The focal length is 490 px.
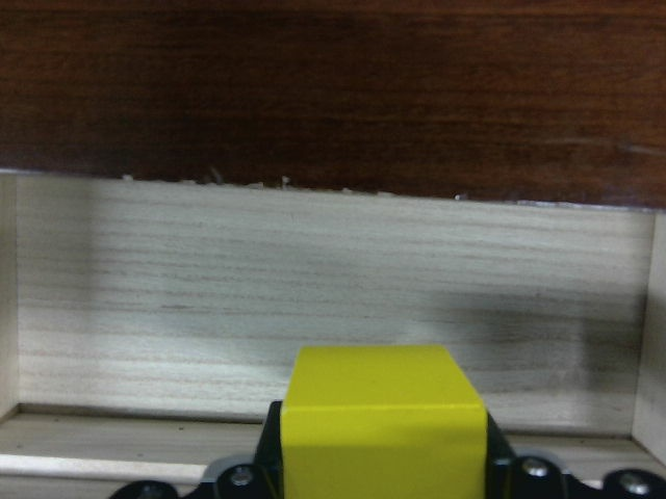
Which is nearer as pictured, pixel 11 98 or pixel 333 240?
pixel 11 98

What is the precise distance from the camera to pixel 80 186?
0.683ft

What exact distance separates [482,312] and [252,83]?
0.454 ft

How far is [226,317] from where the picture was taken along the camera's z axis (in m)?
0.22

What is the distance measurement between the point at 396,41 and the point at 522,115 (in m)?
0.04

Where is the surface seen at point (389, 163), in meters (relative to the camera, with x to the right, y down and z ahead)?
(0.014, -0.025, 0.140)

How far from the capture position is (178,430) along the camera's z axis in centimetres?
21.4

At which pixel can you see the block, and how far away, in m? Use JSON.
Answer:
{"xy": [384, 417], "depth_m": 0.126}

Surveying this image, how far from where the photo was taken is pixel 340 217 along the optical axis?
0.691 ft

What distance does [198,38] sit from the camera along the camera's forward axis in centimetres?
13.9

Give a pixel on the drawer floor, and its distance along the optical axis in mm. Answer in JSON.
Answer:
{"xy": [311, 291], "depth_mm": 215}

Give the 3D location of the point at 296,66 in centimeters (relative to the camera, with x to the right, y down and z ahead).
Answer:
(-1.3, -5.2, 13.9)

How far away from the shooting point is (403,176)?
0.14 m

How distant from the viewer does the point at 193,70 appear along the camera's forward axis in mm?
140

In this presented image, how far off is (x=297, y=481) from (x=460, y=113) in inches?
4.31

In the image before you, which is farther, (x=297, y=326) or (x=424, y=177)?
(x=297, y=326)

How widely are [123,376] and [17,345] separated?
49 millimetres

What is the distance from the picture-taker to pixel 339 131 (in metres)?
0.14
